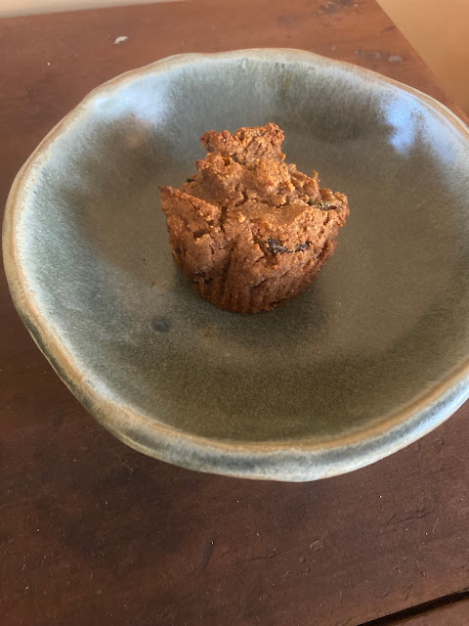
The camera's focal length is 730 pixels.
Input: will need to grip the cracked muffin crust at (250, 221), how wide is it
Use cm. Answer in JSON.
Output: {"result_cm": 6.8}
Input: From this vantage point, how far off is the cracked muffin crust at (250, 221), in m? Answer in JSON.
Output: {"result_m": 0.266}
